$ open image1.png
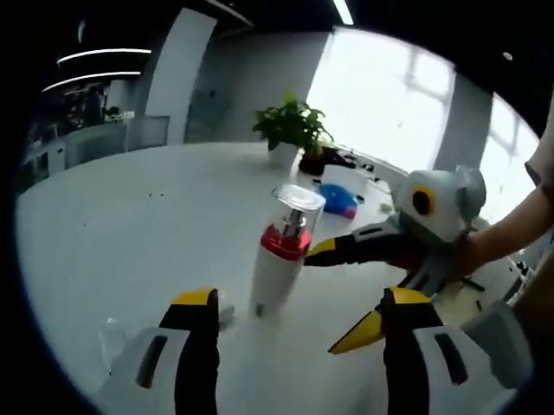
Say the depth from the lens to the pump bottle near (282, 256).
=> 14.3 cm.
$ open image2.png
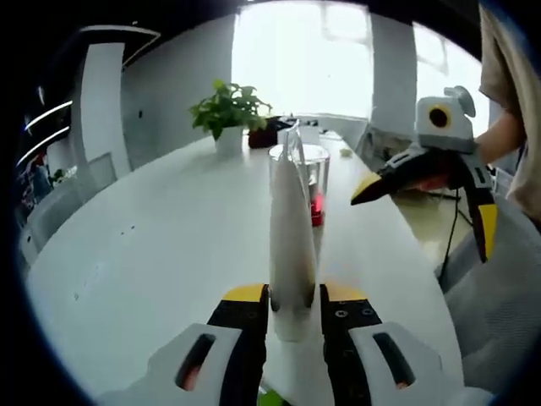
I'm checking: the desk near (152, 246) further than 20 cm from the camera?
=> Yes.
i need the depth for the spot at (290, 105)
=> 189.4 cm.
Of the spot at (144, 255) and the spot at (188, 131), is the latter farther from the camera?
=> Yes.
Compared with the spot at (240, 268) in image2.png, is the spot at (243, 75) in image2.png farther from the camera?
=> Yes.
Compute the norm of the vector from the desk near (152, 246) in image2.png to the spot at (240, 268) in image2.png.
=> 18.3 cm.
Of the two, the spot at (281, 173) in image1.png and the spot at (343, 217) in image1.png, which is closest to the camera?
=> The spot at (343, 217) in image1.png.
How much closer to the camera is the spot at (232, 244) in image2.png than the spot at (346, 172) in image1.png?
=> 26.9 cm.
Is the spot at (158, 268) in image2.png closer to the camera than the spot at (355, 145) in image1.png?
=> Yes.
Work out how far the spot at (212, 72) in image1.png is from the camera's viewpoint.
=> 219.3 cm.
